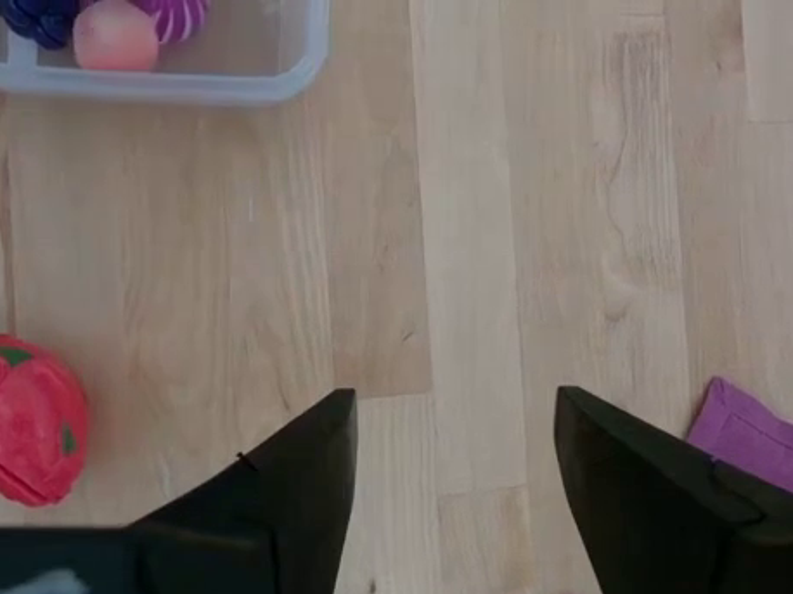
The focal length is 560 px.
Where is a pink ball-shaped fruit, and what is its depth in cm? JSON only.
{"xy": [115, 37], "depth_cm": 21.6}
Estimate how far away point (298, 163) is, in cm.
26.8
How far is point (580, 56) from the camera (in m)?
0.292
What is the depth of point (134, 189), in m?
0.256
